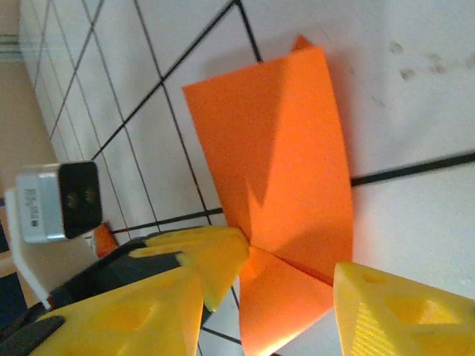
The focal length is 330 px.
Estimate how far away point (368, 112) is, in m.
0.122
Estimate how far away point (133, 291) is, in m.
0.074
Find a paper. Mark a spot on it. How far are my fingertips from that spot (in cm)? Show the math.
Where the fingertips would meet: at (266, 281), depth ≈ 9.3 cm
Paper: at (265, 117), depth ≈ 15.1 cm
Forward = object depth - fingertip depth = 15.1 - 9.3 = 5.8 cm
Right of the fingertips ≈ 0.1 cm
Down from the fingertips ≈ -5.4 cm
Straight-line distance = √(forward² + right² + down²) = √(5.8² + 0.1² + (-5.4)²) = 7.9 cm
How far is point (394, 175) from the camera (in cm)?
12.0
